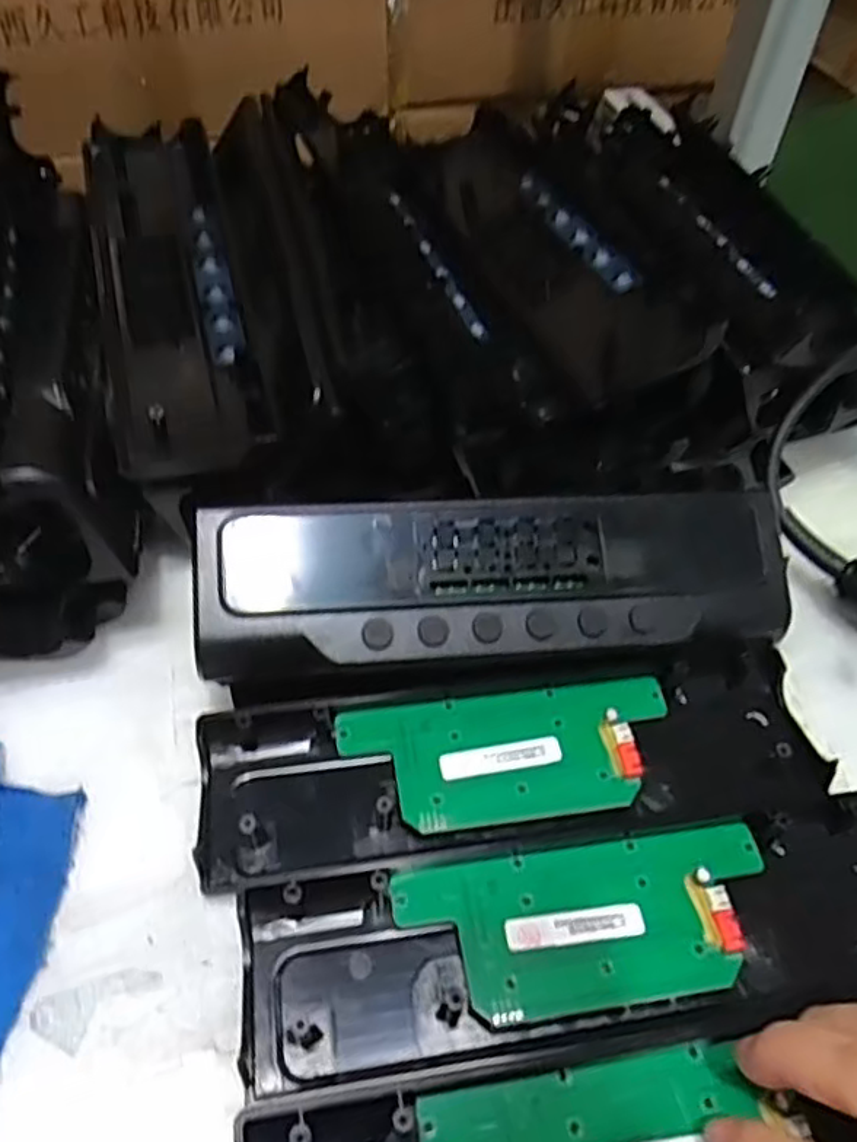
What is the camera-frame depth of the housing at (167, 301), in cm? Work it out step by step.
Edge pixels: (155, 130), (199, 476)
Actual size parallel to the image plane ≈ 17.6 cm
Apparent size = √((199 - 155)² + (476 - 130)²) = 349 px
Focal length ≈ 820 px
Depth = focal length × actual size / apparent size = 820 × 17.6 / 349 = 41.4 cm
